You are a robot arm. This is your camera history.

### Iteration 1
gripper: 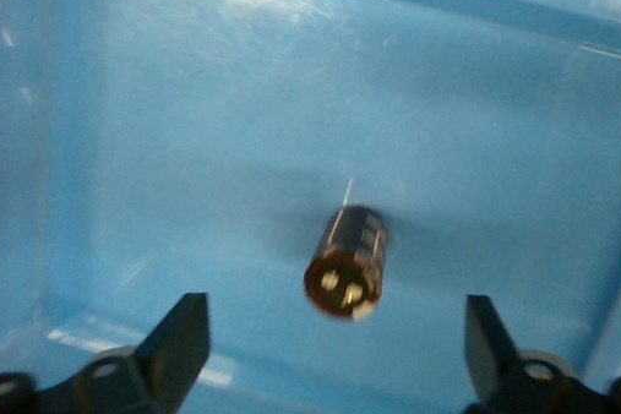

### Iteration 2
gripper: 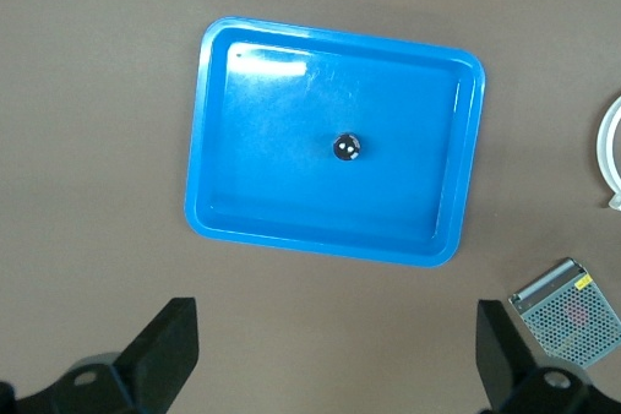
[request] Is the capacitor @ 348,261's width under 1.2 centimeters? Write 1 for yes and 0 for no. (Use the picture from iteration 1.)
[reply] 0
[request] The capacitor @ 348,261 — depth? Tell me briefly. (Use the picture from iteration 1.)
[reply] It's about 17.5 centimeters away.
